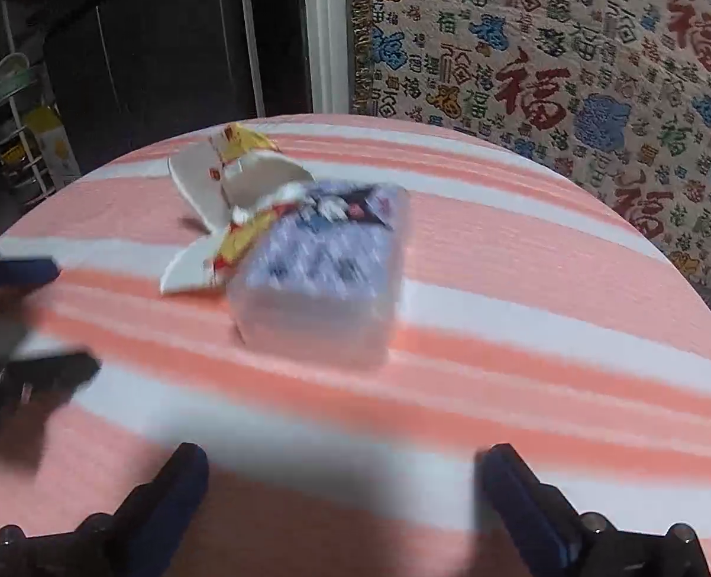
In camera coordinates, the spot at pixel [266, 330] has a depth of 13.0 cm.
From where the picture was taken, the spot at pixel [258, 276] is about 11.9 cm away.
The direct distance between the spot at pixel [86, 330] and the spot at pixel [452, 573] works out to 19.2 cm.
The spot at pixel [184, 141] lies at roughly 31.3 cm from the camera.
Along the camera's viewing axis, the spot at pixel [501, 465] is 9.2 cm out.
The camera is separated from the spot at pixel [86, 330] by 14.7 cm.
